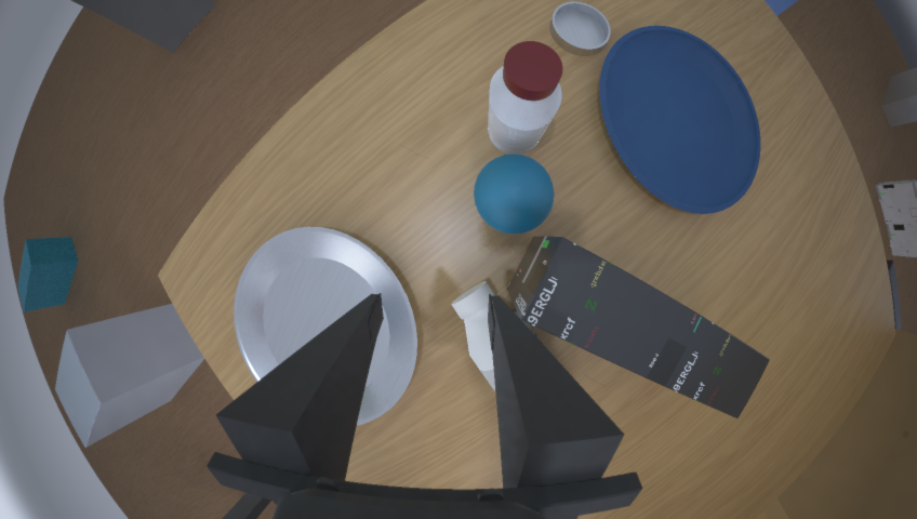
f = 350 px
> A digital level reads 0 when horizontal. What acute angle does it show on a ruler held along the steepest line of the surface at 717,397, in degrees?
0
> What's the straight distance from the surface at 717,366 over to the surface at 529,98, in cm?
19.2
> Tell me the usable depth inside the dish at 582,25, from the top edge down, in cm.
1.0
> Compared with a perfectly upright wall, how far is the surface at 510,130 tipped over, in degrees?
0
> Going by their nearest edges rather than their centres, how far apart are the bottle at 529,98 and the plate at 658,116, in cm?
4.9
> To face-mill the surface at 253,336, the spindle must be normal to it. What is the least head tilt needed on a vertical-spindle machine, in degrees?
29
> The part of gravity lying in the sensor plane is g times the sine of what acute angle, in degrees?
6
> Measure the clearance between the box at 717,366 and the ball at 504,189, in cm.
0.6
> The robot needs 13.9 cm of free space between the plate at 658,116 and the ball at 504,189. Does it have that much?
No
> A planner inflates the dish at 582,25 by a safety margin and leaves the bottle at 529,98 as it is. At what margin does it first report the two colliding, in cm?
6.9
